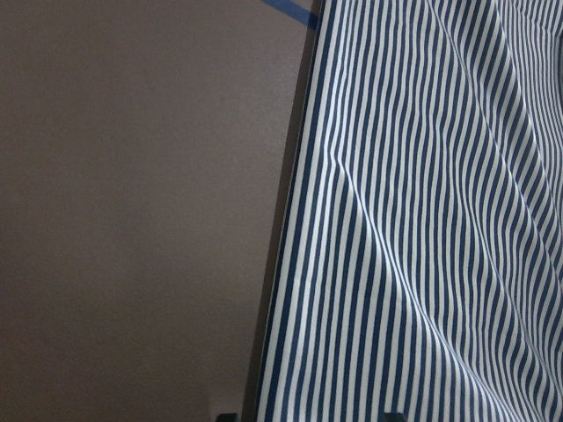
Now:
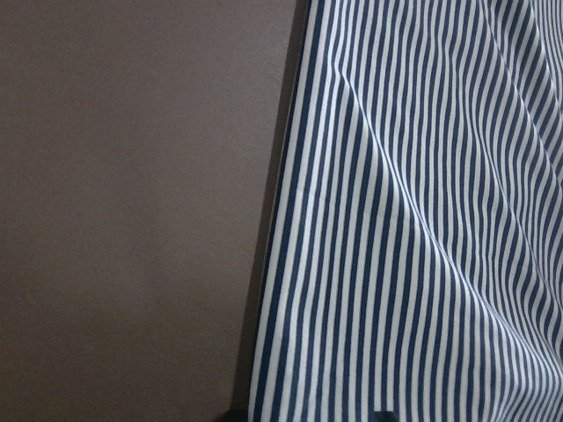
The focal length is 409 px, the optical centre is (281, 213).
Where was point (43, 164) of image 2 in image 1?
[56, 266]
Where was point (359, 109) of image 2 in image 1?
[353, 193]
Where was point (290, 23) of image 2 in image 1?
[290, 113]
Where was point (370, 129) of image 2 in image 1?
[364, 211]
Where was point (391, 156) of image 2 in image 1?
[384, 236]
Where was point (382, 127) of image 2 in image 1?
[375, 207]
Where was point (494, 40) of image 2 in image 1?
[483, 114]
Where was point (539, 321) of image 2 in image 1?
[528, 389]
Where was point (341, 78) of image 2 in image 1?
[337, 165]
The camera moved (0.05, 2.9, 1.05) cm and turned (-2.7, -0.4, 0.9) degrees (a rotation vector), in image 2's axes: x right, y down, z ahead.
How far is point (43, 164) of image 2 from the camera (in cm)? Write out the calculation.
Match in image 1: (56, 266)
Lens distortion: small
With the camera's turn undone = (56, 266) rotated by (2.7, 0.4, -0.9) degrees = (62, 250)
Shift in y = 250 − 164 = 86 px
Pixels from centre = 250 − 213 = 37 px
Depth = (focal length × move down − pixels from centre × move ahead) ÷ shift = (409 × 2.9 − 37 × 1.05) ÷ 86 = (1186.1 − 38.85) ÷ 86 = 1147.25 ÷ 86 = 13.3 cm
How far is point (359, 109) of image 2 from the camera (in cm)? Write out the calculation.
Match in image 1: (353, 193)
Lens distortion: small
With the camera's turn undone = (353, 193) rotated by (2.7, 0.4, -0.9) degrees = (356, 172)
Shift in y = 172 − 109 = 63 px
Pixels from centre = 172 − 213 = -41 px
Depth = (focal length × move down − pixels from centre × move ahead) ÷ shift = (409 × 2.9 − (-41) × 1.05) ÷ 63 = (1186.1 − (-43.05)) ÷ 63 = 1229.15 ÷ 63 = 19.5 cm
